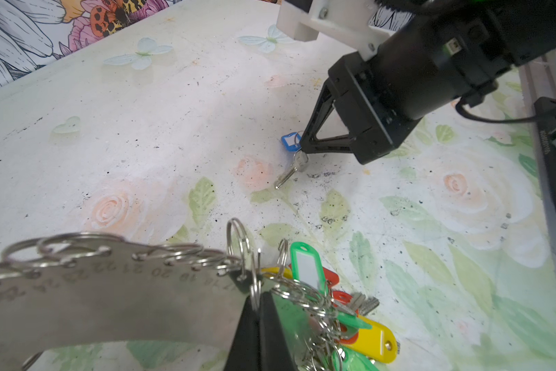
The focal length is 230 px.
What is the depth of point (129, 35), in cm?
47.1
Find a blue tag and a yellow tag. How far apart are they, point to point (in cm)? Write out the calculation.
Blue tag: at (289, 139), depth ≈ 29.3 cm
Yellow tag: at (377, 344), depth ≈ 15.5 cm
Offset across the image ≈ 15.4 cm
Depth offset = 29.3 − 15.5 = 13.8 cm
Straight-line distance = √(offset across the image² + depth offset²) = √(15.4² + 13.8²) = 20.7 cm
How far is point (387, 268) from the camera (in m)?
0.204
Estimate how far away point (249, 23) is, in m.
0.506
